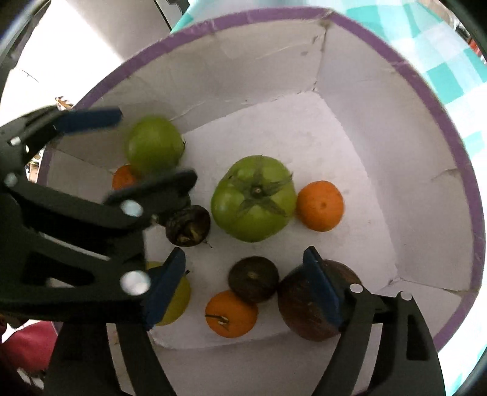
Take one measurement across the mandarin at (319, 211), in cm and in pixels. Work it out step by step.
Real span ≈ 4.3 cm
Edges: (316, 231), (324, 180)
Apparent span = sqrt((324 - 316)^2 + (231 - 180)^2) = 52 px
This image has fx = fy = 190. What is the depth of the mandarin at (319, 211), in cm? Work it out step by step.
Depth = focal length * real span / apparent span = 190 * 4.3 / 52 = 15.7 cm
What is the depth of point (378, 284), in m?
0.15
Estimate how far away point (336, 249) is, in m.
0.16
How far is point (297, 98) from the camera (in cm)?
19.7
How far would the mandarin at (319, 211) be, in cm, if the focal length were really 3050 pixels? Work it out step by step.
Depth = focal length * real span / apparent span = 3050 * 4.3 / 52 = 252.2 cm
